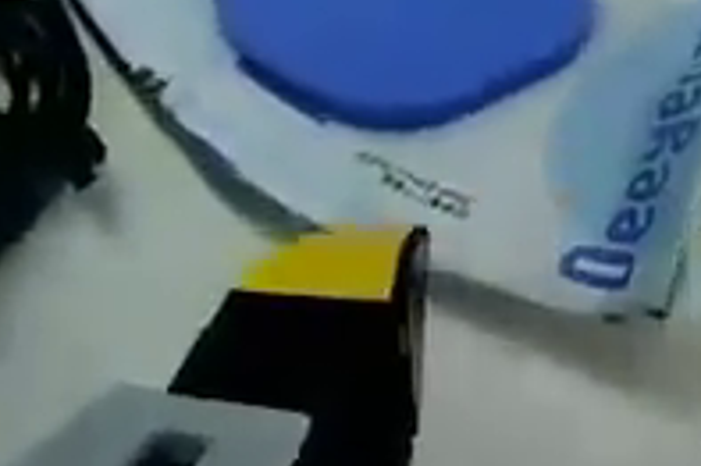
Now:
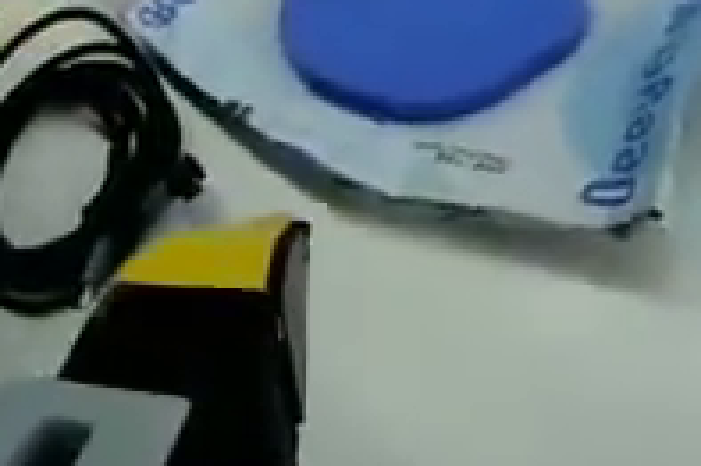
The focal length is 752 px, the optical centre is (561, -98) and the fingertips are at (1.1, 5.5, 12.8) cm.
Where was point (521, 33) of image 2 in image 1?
[508, 30]
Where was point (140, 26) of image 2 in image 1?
out of view
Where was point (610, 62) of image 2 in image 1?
[617, 84]
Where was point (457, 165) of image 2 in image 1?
[406, 196]
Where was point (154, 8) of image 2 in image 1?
out of view
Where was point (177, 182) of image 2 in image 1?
[74, 162]
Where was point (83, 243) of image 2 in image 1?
out of view
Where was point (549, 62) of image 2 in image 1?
[539, 72]
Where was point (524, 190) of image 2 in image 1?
[490, 246]
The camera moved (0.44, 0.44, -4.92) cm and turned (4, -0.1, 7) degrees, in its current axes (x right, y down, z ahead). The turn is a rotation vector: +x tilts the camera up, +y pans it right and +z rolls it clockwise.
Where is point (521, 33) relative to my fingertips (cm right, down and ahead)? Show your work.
Same point in image 1: (508, 30)
Lens distortion: small
With the camera's turn undone = (508, 30) rotated by (-4, 0.1, -7) degrees = (528, 90)
Shift in y = 90 − 33 = 57 px
Pixels from centre = 90 − (-98) = 188 px
Depth = (focal length × move down − pixels from centre × move ahead) / shift = (752 × 0.44 − 188 × (-4.92)) / 57 = (330.88 − (-924.96)) / 57 = 1255.84 / 57 = 22.0 cm
Right of the camera = (x − centre x) × depth / focal length = (521 − 561) × 22.0 / 752 = -1.2 cm
Down from the camera = (y − centre y) × depth / focal length = (33 − (-98)) × 22.0 / 752 = 3.8 cm
Offset = (right, down, depth) − fingertips = (-1.2, 3.8, 22.0) − (1.1, 5.5, 12.8) = (-2.3, -1.7, 9.2) cm
Between the fingers? no
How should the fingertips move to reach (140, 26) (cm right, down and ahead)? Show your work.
Same point in image 1: out of view, so can't triangulate
Depth by eye ≈ 24.2 cm
Right of the camera ≈ -15.4 cm
Down from the camera ≈ 4.6 cm
Offset = (right, down, depth) − fingertips = (-15.4, 4.6, 24.2) − (1.1, 5.5, 12.8) = (-16.5, -0.9, 11.4) cm
Between the fingers? no
